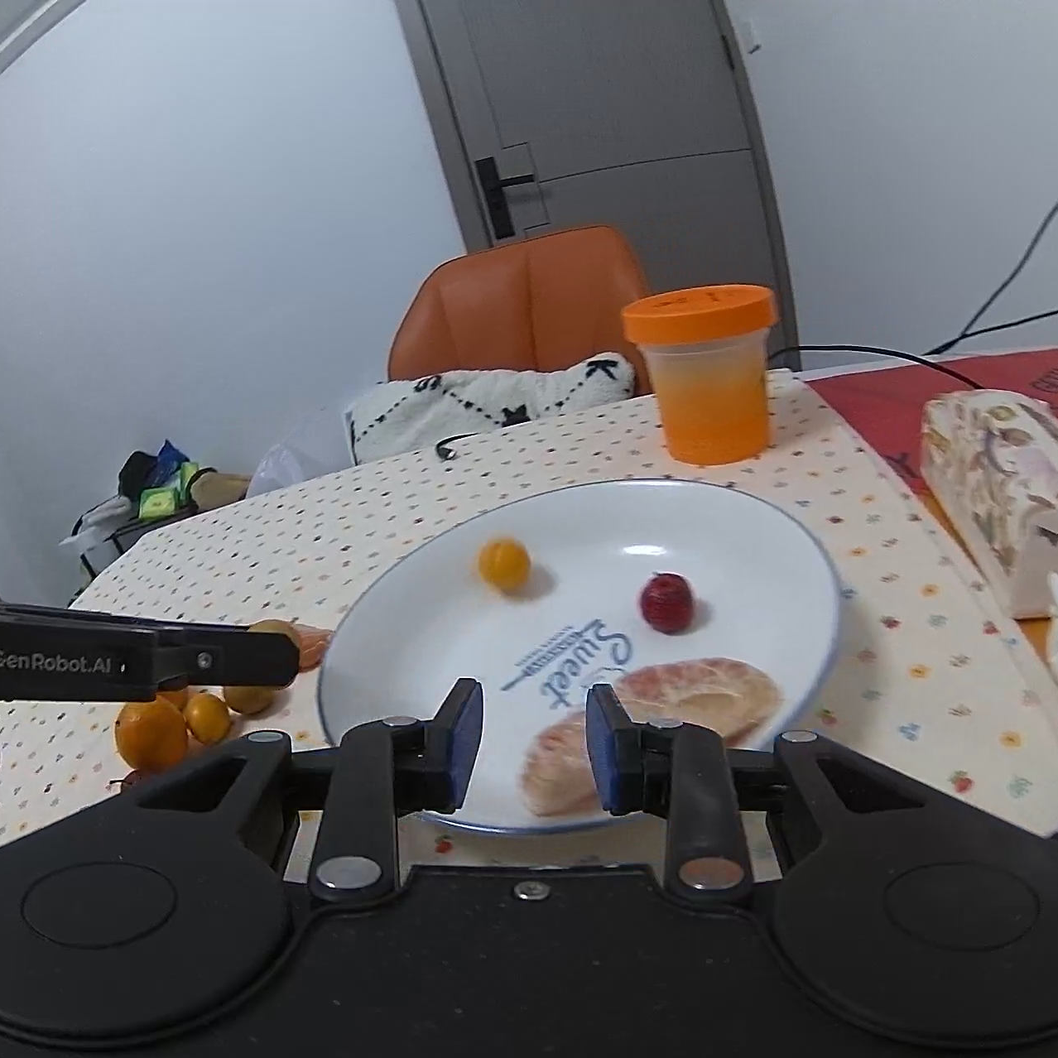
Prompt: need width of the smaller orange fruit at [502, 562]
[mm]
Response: 27 millimeters

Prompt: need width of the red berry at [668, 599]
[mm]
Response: 23 millimeters

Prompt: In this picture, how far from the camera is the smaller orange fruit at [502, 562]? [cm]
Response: 29.8 centimeters

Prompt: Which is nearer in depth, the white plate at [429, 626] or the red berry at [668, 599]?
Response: the red berry

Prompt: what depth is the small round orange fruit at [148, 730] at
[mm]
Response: 243 millimeters

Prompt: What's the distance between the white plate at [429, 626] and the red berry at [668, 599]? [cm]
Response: 11.3 centimeters

